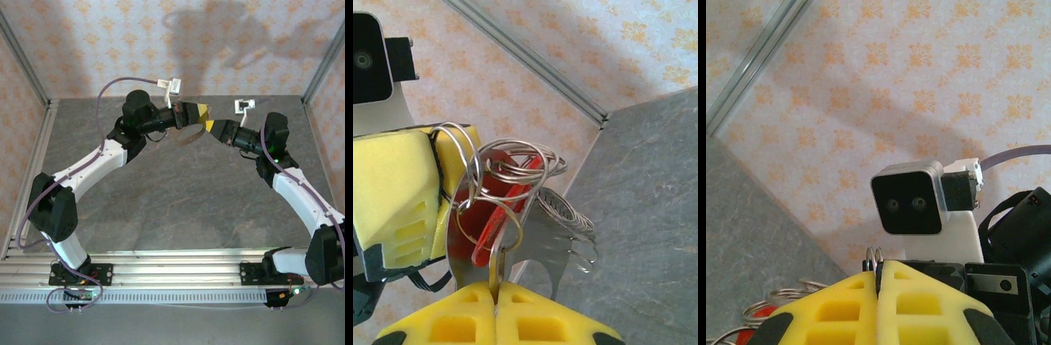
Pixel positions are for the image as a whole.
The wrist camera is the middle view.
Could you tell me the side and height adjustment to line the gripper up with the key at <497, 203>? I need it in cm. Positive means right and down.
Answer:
(-0.1, -2.3)
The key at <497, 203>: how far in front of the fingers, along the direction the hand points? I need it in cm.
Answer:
1.8
